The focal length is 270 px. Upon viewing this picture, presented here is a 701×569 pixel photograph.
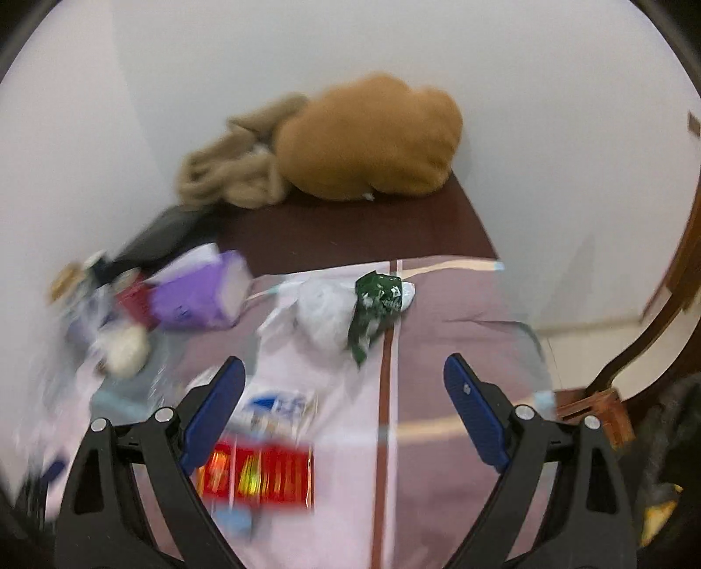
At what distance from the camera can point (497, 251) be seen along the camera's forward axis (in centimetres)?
79.3

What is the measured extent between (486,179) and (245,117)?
658 mm

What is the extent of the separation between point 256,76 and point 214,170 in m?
0.274

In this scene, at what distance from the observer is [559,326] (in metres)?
1.003

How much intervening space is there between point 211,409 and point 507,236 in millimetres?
893

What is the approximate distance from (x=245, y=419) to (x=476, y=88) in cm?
76.1

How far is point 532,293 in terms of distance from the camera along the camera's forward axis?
2.933 ft

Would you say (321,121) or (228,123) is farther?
(228,123)

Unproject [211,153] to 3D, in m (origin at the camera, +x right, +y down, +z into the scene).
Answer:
(-0.348, -0.338, 0.571)

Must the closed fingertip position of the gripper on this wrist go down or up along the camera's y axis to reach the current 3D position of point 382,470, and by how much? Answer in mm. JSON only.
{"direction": "down", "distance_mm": 116}

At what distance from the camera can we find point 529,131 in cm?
50.2

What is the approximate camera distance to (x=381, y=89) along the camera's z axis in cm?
43.0

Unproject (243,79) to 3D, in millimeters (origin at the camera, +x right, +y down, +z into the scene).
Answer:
(-265, -532, 507)

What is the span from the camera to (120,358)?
0.264 meters

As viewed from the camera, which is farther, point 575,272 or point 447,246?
point 575,272

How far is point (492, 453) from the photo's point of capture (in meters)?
0.063

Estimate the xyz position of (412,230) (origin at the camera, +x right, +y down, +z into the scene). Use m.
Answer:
(0.108, -0.090, 0.426)

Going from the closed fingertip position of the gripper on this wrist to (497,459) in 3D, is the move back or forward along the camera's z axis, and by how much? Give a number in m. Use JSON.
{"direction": "back", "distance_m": 0.070}

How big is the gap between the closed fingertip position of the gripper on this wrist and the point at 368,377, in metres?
0.133

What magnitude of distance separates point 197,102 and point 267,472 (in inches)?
33.42

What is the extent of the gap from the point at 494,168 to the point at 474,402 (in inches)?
28.58

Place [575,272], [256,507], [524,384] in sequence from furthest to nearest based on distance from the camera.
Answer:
[575,272], [524,384], [256,507]

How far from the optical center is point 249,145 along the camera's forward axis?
0.579 metres

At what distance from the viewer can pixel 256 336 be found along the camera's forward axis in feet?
1.010

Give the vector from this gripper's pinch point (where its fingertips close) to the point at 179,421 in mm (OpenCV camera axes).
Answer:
(-55, 7, -63)

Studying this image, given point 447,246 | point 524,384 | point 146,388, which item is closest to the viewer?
point 524,384
